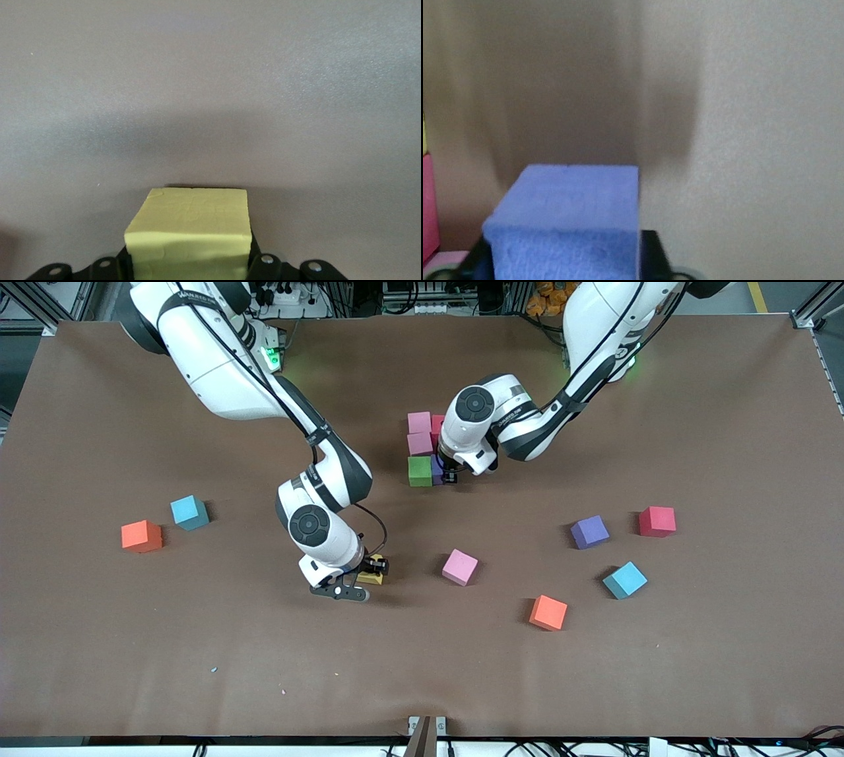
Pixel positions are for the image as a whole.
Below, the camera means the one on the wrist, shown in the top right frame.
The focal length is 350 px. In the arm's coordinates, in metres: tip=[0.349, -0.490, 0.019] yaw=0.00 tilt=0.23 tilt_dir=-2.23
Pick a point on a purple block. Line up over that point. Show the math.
Purple block: at (564, 265)
Where the gripper would land: (571, 256)
Error right in the picture ≈ 0.005 m (measured parallel to the ground, though from here the point appears left of the landing spot)
Error up in the picture ≈ 0.021 m (measured parallel to the ground, though from here the point appears below the landing spot)
Picture right, in the arm's axes = (cos(yaw), sin(yaw)) = (cos(0.00), sin(0.00)) = (1.000, 0.000)
Picture up, in the arm's axes = (-sin(yaw), cos(yaw)) = (0.000, 1.000)
Move = error right × picture right + error up × picture up = 0.005 × (1.000, 0.000) + 0.021 × (0.000, 1.000) = (0.005, 0.021) m
Target = tip + move = (0.349, -0.490) + (0.005, 0.021) = (0.354, -0.469) m
Distance to move = √(0.005² + 0.021²) = 0.022 m
Already lined up (within 0.02 m)? 0.022 ≥ 0.02, so no
